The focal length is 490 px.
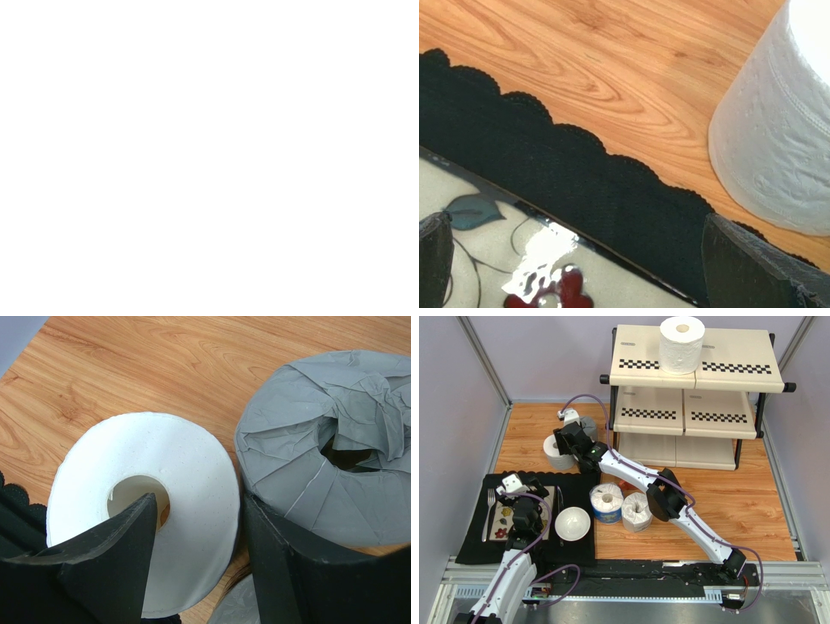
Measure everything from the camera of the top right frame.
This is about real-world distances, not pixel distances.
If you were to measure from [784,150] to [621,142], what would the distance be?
0.317 ft

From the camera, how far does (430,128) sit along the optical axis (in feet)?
0.853

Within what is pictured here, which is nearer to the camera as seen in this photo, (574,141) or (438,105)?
(438,105)

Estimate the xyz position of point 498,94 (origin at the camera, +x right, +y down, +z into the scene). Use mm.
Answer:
(-79, -37, 301)

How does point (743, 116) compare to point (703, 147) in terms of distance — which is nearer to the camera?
point (743, 116)

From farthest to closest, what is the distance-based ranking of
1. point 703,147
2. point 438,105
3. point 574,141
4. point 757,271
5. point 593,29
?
point 593,29 → point 703,147 → point 574,141 → point 438,105 → point 757,271

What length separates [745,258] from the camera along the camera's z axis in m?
0.114

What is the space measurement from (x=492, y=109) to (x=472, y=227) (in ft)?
0.276

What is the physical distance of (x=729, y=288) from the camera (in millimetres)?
124

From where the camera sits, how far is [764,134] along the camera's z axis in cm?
26.3

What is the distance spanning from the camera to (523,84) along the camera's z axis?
31.3 cm

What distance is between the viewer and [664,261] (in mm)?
255

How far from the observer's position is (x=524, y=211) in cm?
23.5

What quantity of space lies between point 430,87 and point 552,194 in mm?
99

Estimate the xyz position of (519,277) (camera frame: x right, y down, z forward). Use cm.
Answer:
(-4.9, 5.7, 22.4)

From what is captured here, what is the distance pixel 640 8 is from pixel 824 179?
198 millimetres

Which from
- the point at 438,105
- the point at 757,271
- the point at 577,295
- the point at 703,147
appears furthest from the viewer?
the point at 703,147

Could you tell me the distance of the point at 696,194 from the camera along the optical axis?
11.69 inches

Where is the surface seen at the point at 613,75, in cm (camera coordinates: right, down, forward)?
(-0.8, -5.3, 33.6)

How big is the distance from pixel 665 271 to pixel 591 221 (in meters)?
0.045

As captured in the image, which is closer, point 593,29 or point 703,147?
point 703,147

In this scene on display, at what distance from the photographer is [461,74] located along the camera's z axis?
303 mm

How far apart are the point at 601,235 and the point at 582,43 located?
15.3cm
